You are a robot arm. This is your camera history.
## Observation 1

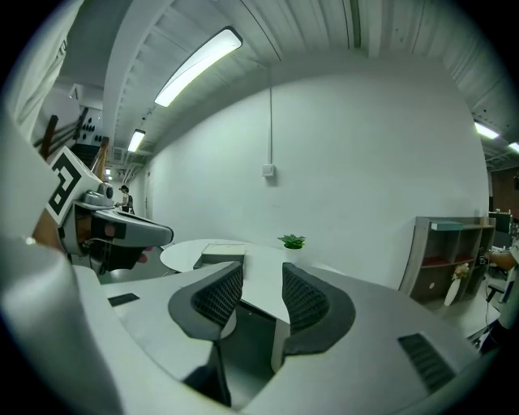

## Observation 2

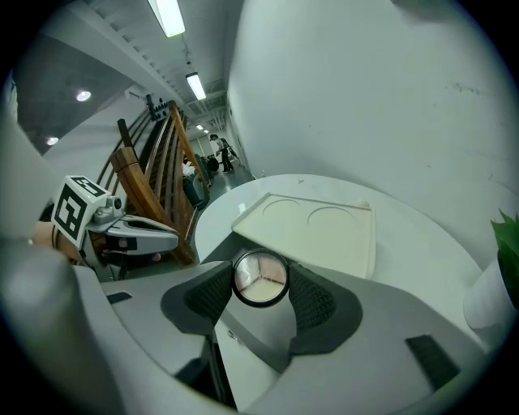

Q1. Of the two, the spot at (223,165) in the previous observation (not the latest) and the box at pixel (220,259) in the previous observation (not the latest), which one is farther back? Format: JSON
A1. {"answer": "spot at (223,165) in the previous observation (not the latest)"}

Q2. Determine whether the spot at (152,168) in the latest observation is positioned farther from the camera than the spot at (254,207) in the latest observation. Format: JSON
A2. {"answer": true}

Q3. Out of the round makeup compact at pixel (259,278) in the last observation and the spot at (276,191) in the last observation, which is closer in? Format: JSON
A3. {"answer": "round makeup compact at pixel (259,278) in the last observation"}

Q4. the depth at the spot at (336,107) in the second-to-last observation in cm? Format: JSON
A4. {"answer_cm": 64.5}

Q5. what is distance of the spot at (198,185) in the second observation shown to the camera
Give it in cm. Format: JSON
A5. {"answer_cm": 232.4}

